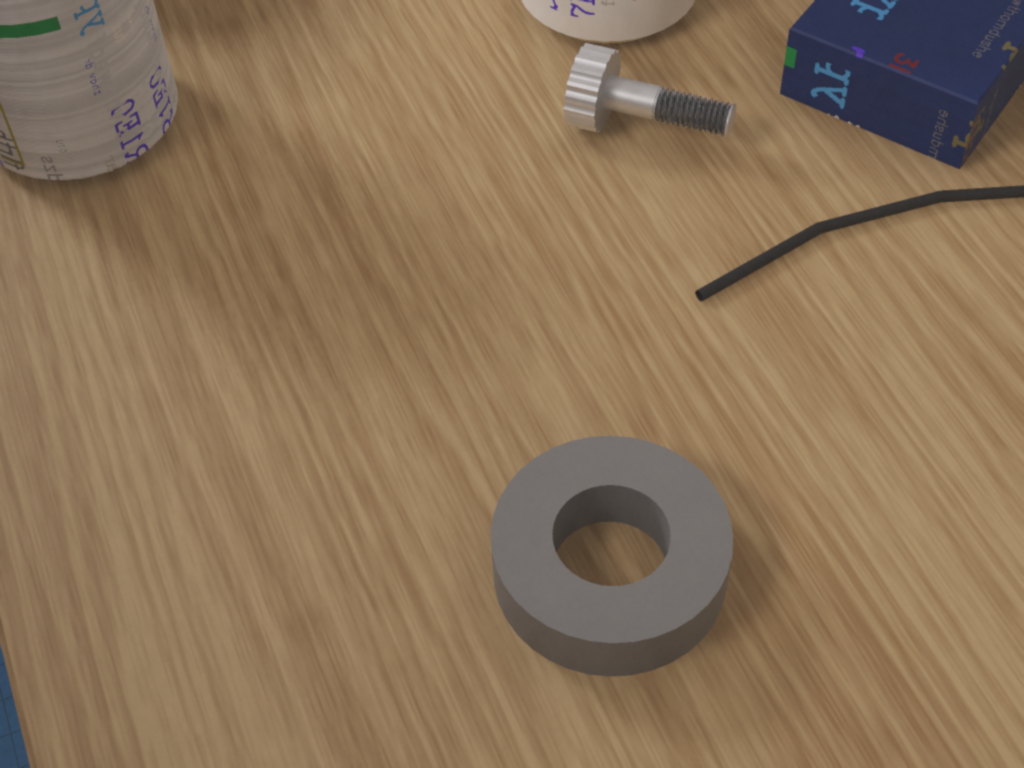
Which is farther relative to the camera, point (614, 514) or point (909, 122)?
point (909, 122)

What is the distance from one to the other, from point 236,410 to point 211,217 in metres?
0.083

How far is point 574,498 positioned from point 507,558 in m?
0.027

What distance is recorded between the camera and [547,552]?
41.1 cm

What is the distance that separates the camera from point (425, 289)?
1.622 feet

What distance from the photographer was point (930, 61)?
50.8cm

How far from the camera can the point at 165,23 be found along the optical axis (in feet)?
1.898

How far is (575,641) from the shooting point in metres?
0.398

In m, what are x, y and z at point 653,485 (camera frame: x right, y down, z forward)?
(0.039, 0.028, 0.423)

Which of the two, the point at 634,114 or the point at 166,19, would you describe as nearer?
the point at 634,114

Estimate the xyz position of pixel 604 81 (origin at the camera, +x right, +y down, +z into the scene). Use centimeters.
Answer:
(3.1, -10.2, 51.9)

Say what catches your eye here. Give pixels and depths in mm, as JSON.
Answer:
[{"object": "bolt", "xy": [634, 98], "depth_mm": 519}]

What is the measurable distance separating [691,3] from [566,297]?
0.143 meters

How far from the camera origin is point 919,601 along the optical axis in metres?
0.421

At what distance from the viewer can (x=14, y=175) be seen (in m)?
0.531

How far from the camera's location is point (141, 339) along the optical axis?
48.5cm

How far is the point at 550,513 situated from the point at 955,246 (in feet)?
0.575
